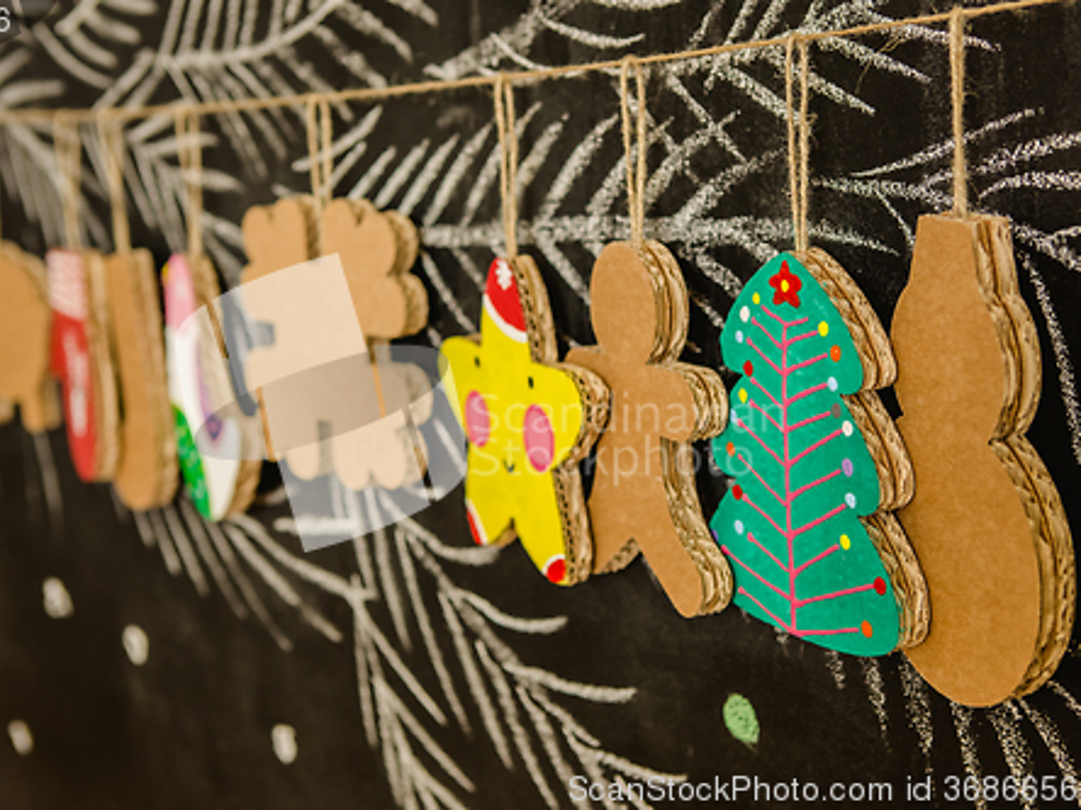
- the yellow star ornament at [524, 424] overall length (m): 0.140
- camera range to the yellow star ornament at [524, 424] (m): 0.559
